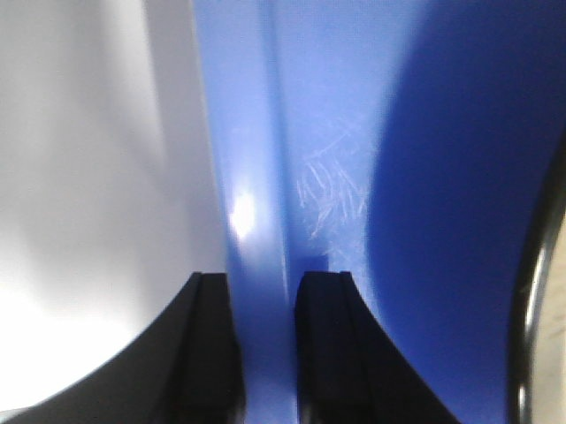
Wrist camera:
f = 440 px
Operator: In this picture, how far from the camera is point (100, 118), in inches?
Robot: The camera is 5.9 inches from point (100, 118).
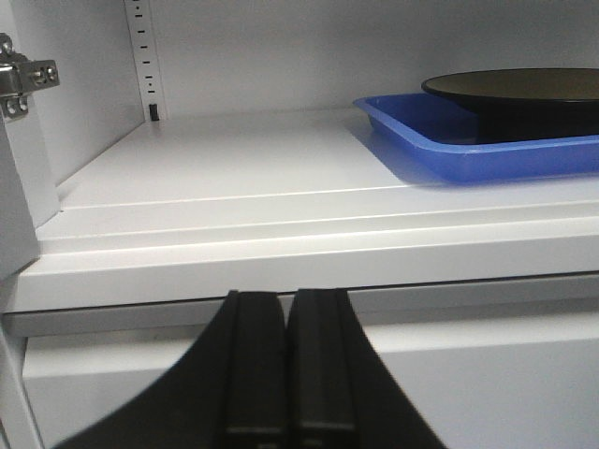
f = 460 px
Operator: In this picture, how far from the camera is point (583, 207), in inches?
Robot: The camera is 10.9 inches from point (583, 207).
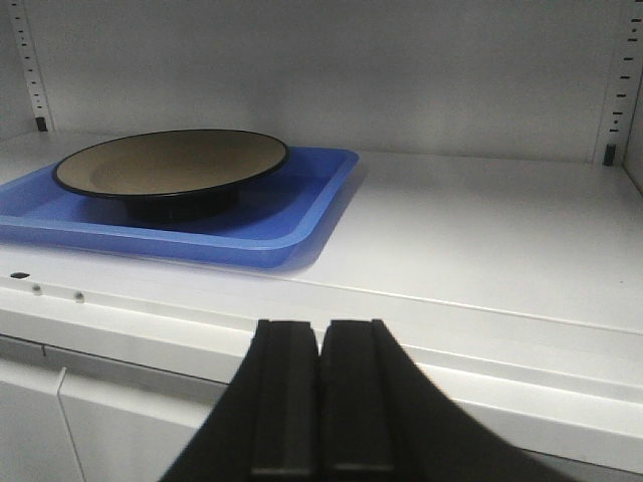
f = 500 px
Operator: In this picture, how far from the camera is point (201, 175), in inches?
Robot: The camera is 20.5 inches from point (201, 175).
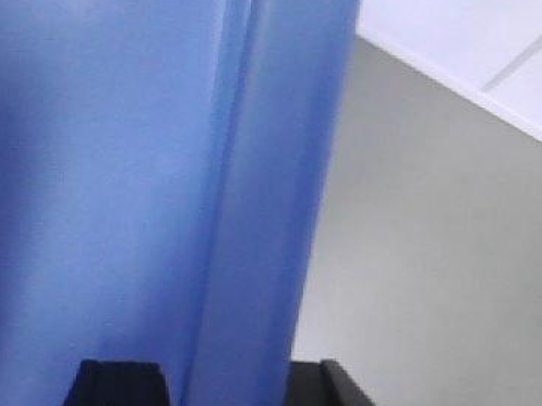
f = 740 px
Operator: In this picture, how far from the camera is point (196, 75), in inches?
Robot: The camera is 6.5 inches from point (196, 75).
